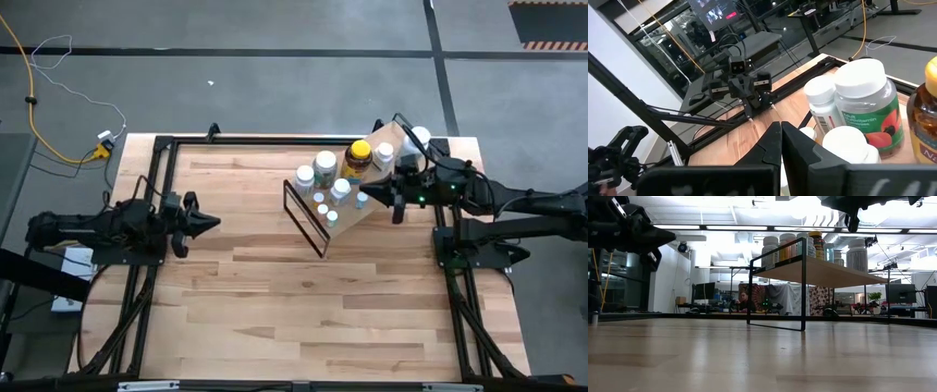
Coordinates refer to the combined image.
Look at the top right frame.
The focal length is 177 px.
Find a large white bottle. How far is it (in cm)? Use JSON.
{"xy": [863, 103], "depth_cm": 18.3}
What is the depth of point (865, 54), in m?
2.364
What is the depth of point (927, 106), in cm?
12.5
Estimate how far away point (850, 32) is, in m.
3.177
